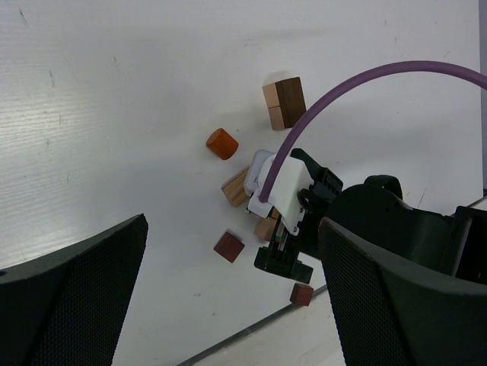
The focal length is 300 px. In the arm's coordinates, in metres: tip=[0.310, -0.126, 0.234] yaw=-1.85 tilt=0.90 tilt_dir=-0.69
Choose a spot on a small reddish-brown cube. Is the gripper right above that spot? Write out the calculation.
Small reddish-brown cube: at (229, 247)
Going straight down, the gripper lands at: (152, 185)
Error right in the picture ≈ 0.097 m
Error up in the picture ≈ -0.085 m
Picture right, in the arm's axes = (cos(yaw), sin(yaw)) = (cos(-1.85), sin(-1.85)) = (-0.276, -0.961)
Picture up, in the arm's axes = (-sin(yaw), cos(yaw)) = (0.961, -0.276)
Move = error right · picture right + error up · picture up = 0.097 · (-0.276, -0.961) + (-0.085) · (0.961, -0.276) = (-0.108, -0.070) m
Target = tip + move = (0.310, -0.126) + (-0.108, -0.070) = (0.202, -0.196) m
Distance to move = √((-0.108)² + (-0.070)²) = 0.129 m
Lined up (within 0.02 m)? 0.129 ≥ 0.02, so no
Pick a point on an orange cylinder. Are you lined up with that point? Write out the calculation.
Orange cylinder: at (221, 142)
Going straight down, the gripper lands at: (152, 185)
Error right in the picture ≈ 0.077 m
Error up in the picture ≈ 0.050 m
Picture right, in the arm's axes = (cos(yaw), sin(yaw)) = (cos(-1.85), sin(-1.85)) = (-0.276, -0.961)
Picture up, in the arm's axes = (-sin(yaw), cos(yaw)) = (0.961, -0.276)
Move = error right · picture right + error up · picture up = 0.077 · (-0.276, -0.961) + 0.050 · (0.961, -0.276) = (0.027, -0.088) m
Target = tip + move = (0.310, -0.126) + (0.027, -0.088) = (0.337, -0.214) m
Distance to move = √(0.027² + (-0.088)²) = 0.092 m
Lined up (within 0.02 m)? 0.092 ≥ 0.02, so no
